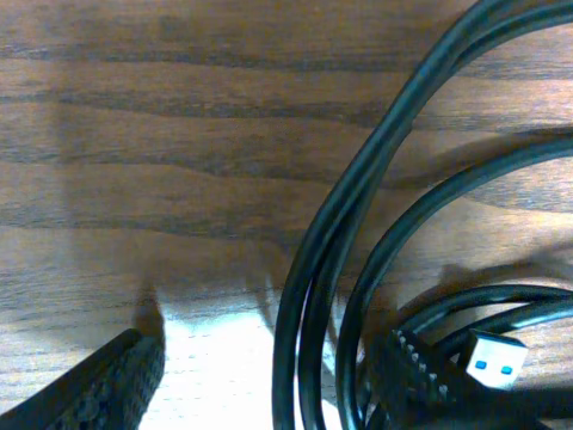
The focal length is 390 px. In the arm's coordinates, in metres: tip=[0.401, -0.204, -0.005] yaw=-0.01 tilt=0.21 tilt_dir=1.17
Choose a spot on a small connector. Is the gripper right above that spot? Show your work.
Small connector: pixel (492, 357)
Going straight down, the gripper lands at: (264, 352)
Error right in the picture ~ 0.056 m
Error up in the picture ~ 0.000 m
Picture right, in the arm's axes = (cos(yaw), sin(yaw)) = (cos(-0.01), sin(-0.01)) = (1.000, -0.010)
Picture up, in the arm's axes = (-sin(yaw), cos(yaw)) = (0.010, 1.000)
Move = error right * picture right + error up * picture up = 0.056 * (1.000, -0.010) + 0.000 * (0.010, 1.000) = (0.056, -0.001) m
New position = tip + move = (0.401, -0.204) + (0.056, -0.001) = (0.457, -0.205) m
Length of the move = sqrt(0.056**2 + (-0.001)**2) = 0.056 m
Lined up (within 0.02 m)? 0.056 >= 0.02, so no
